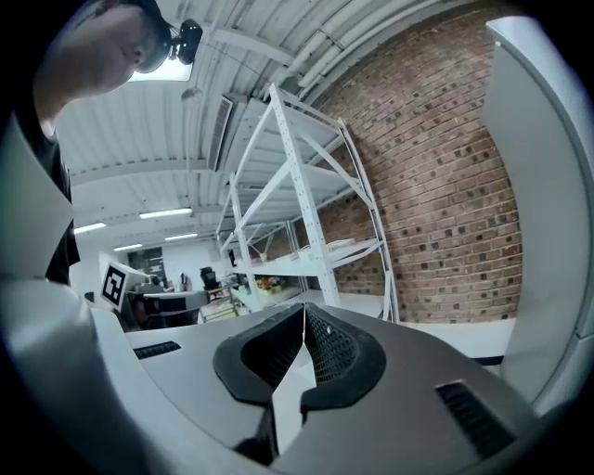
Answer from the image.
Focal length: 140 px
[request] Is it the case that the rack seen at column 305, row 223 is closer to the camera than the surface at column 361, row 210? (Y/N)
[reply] Y
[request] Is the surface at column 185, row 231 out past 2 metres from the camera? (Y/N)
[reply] Y
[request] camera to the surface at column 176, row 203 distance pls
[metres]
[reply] approx. 2.833 metres
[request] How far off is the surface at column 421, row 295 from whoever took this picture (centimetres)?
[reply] approx. 73.1 centimetres
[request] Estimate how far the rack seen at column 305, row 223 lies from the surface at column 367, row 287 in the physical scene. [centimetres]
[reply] approx. 89.3 centimetres
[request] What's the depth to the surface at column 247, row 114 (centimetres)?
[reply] approx. 115.0 centimetres
